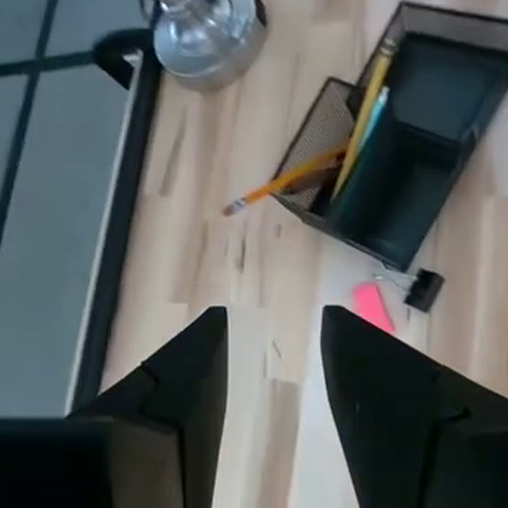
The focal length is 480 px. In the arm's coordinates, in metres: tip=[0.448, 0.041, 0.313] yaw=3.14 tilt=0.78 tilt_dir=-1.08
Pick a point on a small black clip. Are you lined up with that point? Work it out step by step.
Small black clip: pixel (426, 288)
Going straight down, the gripper lands at: (419, 383)
Offset right in the image ≈ 0.015 m
Offset up in the image ≈ 0.073 m
Image right, in the arm's axes = (cos(yaw), sin(yaw)) = (cos(3.14), sin(3.14)) = (-1.000, 0.002)
Image up, in the arm's axes = (-sin(yaw), cos(yaw)) = (-0.002, -1.000)
Move = offset right × image right + offset up × image up = 0.015 × (-1.000, 0.002) + 0.073 × (-0.002, -1.000) = (-0.015, -0.073) m
New position = tip + move = (0.448, 0.041) + (-0.015, -0.073) = (0.433, -0.032) m
Distance to move = √((-0.015)² + (-0.073)²) = 0.075 m
Lined up (within 0.02 m)? 0.075 ≥ 0.02, so no
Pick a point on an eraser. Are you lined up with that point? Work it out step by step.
Eraser: pixel (374, 307)
Going straight down, the gripper lands at: (419, 383)
Offset right in the image ≈ -0.028 m
Offset up in the image ≈ 0.063 m
Image right, in the arm's axes = (cos(yaw), sin(yaw)) = (cos(3.14), sin(3.14)) = (-1.000, 0.002)
Image up, in the arm's axes = (-sin(yaw), cos(yaw)) = (-0.002, -1.000)
Move = offset right × image right + offset up × image up = -0.028 × (-1.000, 0.002) + 0.063 × (-0.002, -1.000) = (0.028, -0.063) m
New position = tip + move = (0.448, 0.041) + (0.028, -0.063) = (0.476, -0.022) m
Distance to move = √(0.028² + (-0.063)²) = 0.069 m
Lined up (within 0.02 m)? 0.069 ≥ 0.02, so no
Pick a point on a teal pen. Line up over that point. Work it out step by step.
Teal pen: pixel (372, 121)
Going straight down, the gripper lands at: (419, 383)
Offset right in the image ≈ 0.001 m
Offset up in the image ≈ 0.177 m
Image right, in the arm's axes = (cos(yaw), sin(yaw)) = (cos(3.14), sin(3.14)) = (-1.000, 0.002)
Image up, in the arm's axes = (-sin(yaw), cos(yaw)) = (-0.002, -1.000)
Move = offset right × image right + offset up × image up = 0.001 × (-1.000, 0.002) + 0.177 × (-0.002, -1.000) = (-0.001, -0.177) m
New position = tip + move = (0.448, 0.041) + (-0.001, -0.177) = (0.447, -0.136) m
Distance to move = √((-0.001)² + (-0.177)²) = 0.177 m
Lined up already (within 0.02 m)? 0.177 ≥ 0.02, so no
